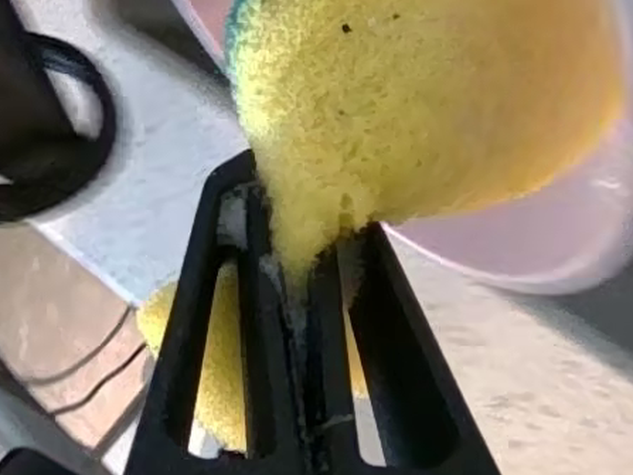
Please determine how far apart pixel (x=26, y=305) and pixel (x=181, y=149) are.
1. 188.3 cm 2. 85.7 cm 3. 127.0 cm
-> 3. 127.0 cm
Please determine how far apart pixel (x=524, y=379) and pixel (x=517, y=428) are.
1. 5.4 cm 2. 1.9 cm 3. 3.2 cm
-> 2. 1.9 cm
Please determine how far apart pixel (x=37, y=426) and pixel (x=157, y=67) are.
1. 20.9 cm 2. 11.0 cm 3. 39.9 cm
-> 1. 20.9 cm
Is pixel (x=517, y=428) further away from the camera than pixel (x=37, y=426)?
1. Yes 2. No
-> 2. No
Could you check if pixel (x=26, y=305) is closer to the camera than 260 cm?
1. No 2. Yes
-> 2. Yes
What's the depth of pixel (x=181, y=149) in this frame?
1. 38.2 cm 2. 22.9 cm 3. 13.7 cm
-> 1. 38.2 cm
